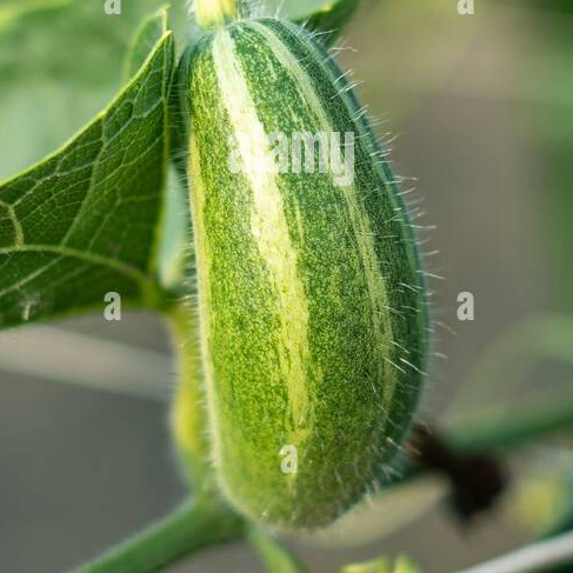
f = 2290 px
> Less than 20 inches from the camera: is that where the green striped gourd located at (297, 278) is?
Yes.
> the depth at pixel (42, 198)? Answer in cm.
~21.5 centimetres.
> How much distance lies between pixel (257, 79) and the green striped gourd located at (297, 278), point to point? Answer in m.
~0.018 metres.
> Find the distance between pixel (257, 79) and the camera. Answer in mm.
~205 millimetres.
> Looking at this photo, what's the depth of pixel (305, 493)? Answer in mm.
~212 millimetres.
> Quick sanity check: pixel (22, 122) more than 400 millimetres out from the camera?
No.
